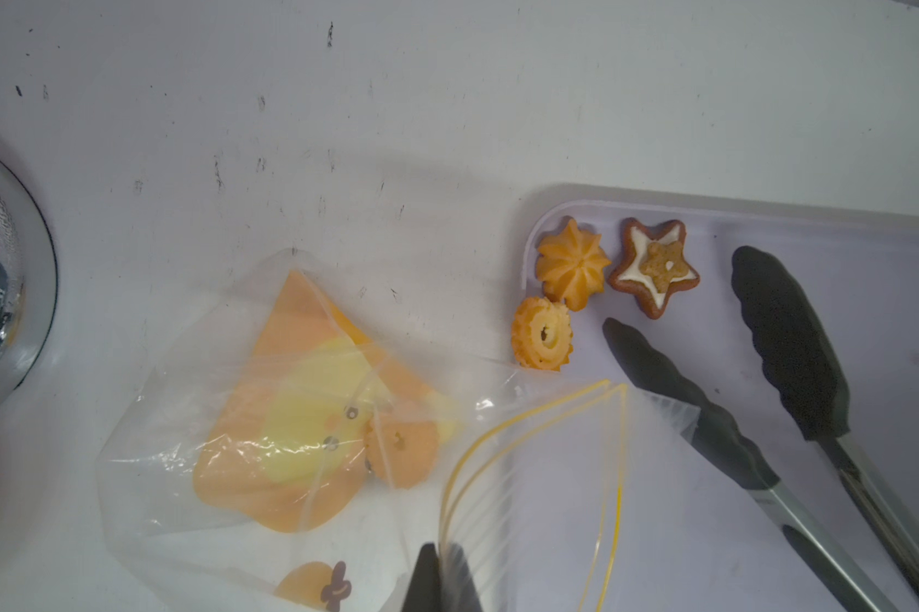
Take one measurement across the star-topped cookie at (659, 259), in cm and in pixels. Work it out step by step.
Physical size ≈ 5.4 cm
Opposite edges: (645, 313), (669, 221)
Size in pixels = √((669 − 645)² + (313 − 221)²) = 95 px
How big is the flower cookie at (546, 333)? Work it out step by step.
Physical size ≈ 3.6 cm
Opposite edges: (511, 333), (572, 333)
Size in pixels = 572 − 511 = 61 px
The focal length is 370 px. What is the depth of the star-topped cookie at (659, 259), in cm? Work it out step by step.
Distance = focal length × physical size / size in pixels = 370 × 5.4 / 95 = 21.0 cm
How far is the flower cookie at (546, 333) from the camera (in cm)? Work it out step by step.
Distance = focal length × physical size / size in pixels = 370 × 3.6 / 61 = 21.8 cm
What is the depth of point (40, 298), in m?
0.189
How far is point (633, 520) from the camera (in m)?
0.216
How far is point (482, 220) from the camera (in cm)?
21.6
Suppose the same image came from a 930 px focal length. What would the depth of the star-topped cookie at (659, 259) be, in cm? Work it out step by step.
Distance = focal length × physical size / size in pixels = 930 × 5.4 / 95 = 52.9 cm
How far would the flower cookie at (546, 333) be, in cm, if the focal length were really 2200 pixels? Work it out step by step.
Distance = focal length × physical size / size in pixels = 2200 × 3.6 / 61 = 129.8 cm
